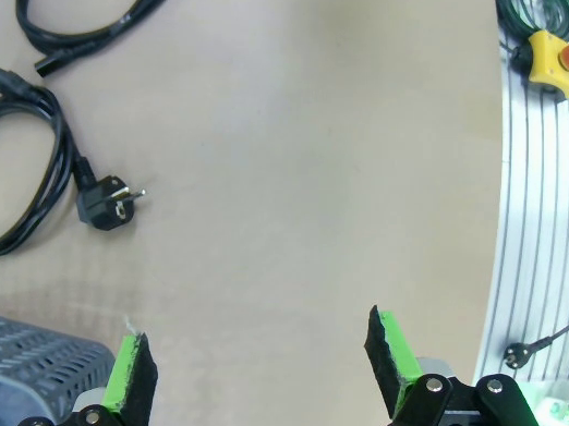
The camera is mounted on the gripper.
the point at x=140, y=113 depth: 11.7 inches
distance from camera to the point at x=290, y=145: 11.9 inches
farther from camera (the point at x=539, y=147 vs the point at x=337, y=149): the point at x=539, y=147
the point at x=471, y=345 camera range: 11.8 inches
